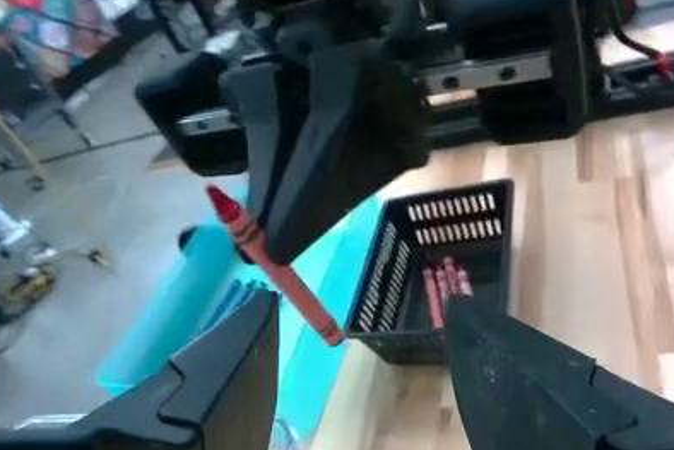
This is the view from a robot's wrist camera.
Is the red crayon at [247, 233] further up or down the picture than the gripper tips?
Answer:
Up.
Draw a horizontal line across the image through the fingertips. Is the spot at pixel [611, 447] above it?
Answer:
No.
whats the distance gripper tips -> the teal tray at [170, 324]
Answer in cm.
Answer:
44.5 cm.
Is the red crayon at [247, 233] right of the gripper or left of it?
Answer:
Left.
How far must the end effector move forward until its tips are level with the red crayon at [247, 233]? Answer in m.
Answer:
0.072 m.
